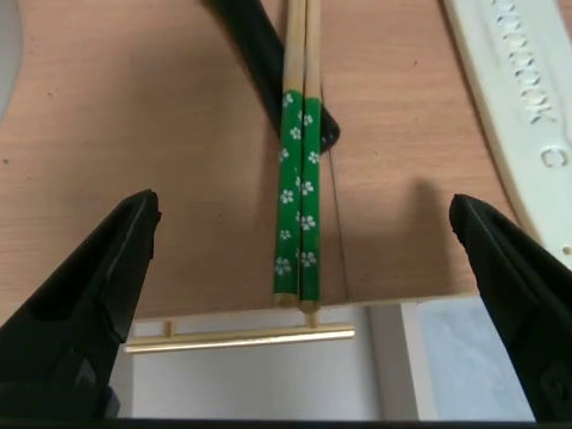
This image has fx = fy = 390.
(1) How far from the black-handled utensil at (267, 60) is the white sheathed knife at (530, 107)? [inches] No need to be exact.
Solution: 4 in
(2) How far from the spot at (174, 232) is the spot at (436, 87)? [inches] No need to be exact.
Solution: 5 in
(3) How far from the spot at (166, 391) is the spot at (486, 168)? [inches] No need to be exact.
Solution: 18 in
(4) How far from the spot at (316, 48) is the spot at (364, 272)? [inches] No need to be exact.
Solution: 3 in
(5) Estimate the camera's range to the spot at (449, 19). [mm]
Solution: 176 mm
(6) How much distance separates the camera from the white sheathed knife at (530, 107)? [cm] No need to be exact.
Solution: 15 cm
